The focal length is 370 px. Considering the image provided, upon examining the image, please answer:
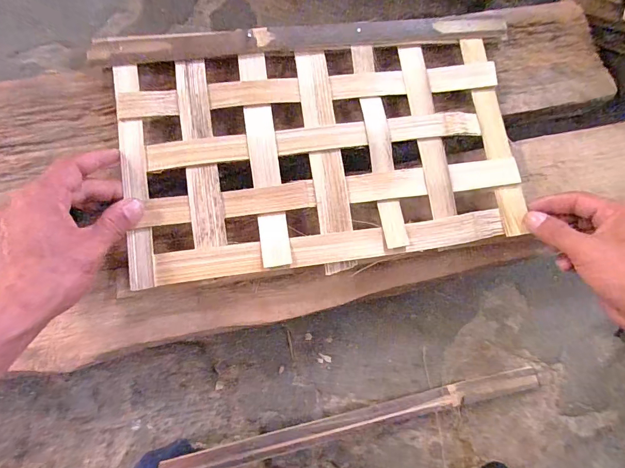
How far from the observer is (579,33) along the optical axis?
0.405 m

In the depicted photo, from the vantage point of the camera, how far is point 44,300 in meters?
0.247

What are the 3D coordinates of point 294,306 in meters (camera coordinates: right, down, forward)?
(-0.017, 0.069, 0.355)

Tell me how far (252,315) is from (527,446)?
0.343 m

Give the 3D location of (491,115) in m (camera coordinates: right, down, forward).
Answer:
(0.170, -0.113, 0.357)

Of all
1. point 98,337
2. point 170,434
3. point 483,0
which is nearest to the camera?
point 98,337

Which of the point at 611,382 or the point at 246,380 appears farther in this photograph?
the point at 611,382

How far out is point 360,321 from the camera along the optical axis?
1.296 ft

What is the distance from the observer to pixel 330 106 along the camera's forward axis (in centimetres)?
34.2

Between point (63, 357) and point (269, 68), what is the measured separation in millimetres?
309

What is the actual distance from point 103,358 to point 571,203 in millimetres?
424

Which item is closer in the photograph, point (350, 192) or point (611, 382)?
point (350, 192)

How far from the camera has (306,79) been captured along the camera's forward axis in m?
0.343

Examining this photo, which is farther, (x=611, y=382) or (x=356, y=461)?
(x=611, y=382)

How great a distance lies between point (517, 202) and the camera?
1.129 ft

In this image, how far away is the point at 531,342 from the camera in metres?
0.424

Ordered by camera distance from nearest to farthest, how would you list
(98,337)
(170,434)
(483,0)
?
(98,337)
(170,434)
(483,0)

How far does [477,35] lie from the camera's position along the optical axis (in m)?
0.368

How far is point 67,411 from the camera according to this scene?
367 mm

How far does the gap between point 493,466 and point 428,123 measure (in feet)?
1.189

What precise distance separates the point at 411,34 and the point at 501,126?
0.402ft

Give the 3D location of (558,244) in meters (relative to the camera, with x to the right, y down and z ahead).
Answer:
(0.205, 0.009, 0.312)

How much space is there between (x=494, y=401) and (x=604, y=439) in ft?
0.437
